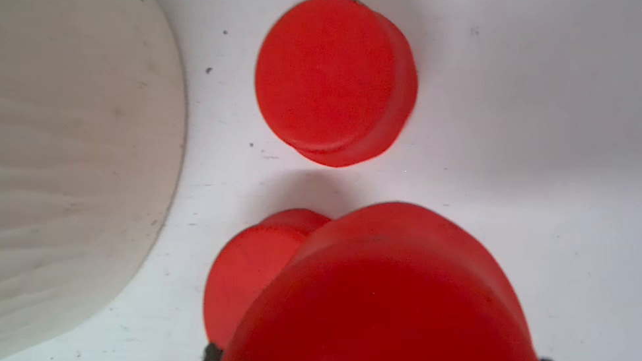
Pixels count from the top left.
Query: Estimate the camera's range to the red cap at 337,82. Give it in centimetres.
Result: Seen from the camera, the red cap at 337,82 lies at a depth of 18.4 centimetres.
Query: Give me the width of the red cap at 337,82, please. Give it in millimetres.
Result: The span of the red cap at 337,82 from edge to edge is 69 millimetres.
